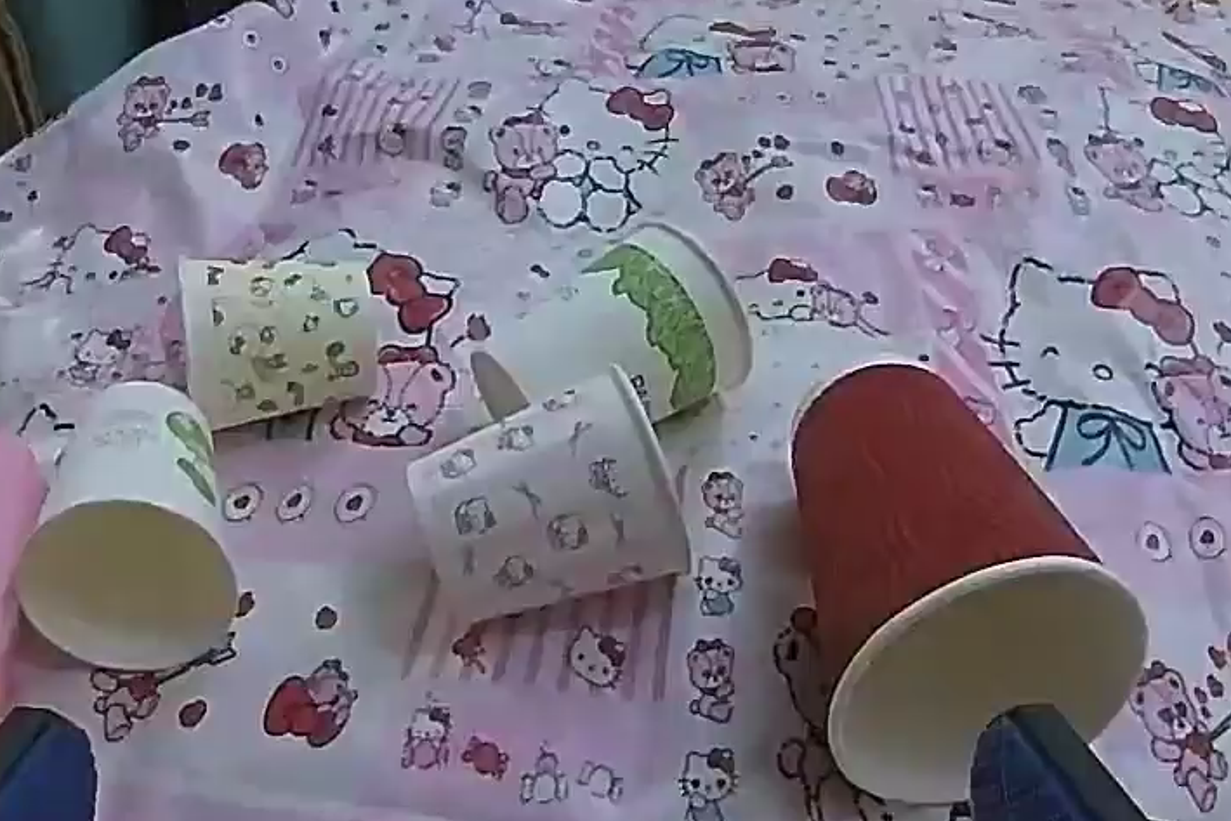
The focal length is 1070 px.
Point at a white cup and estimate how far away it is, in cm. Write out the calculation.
Pixel: (559, 499)
Opposite edges: (429, 549), (668, 464)
Apparent size = sqrt((668 - 429)^2 + (549 - 464)^2) = 254 px
Real size: about 7.2 cm
Depth = focal length * real size / apparent size = 1070 * 7.2 / 254 = 30.3 cm
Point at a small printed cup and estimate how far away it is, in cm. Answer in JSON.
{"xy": [125, 577], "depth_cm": 30.9}
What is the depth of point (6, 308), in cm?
47.2
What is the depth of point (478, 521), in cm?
30.4
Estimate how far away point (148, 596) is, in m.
0.315
